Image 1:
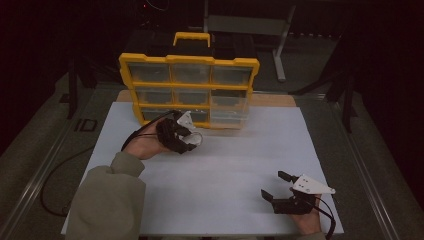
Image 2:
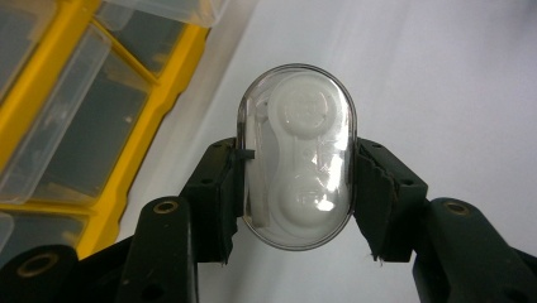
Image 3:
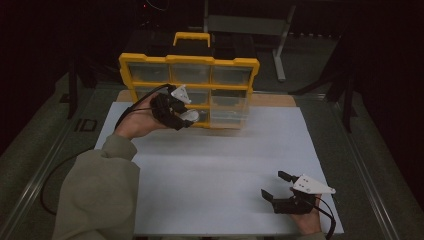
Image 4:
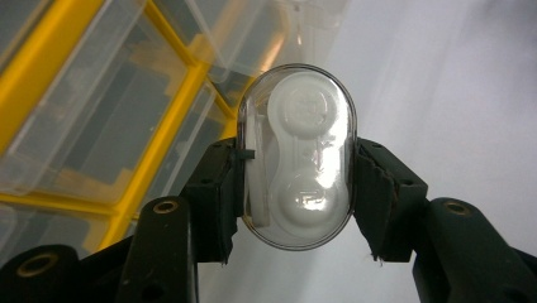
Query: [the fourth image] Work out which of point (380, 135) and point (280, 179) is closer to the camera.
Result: point (280, 179)
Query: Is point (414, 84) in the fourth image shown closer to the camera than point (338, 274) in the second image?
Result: no
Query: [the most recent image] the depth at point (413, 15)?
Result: ~32.8cm
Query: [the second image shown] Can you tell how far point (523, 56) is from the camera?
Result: ~23.3cm
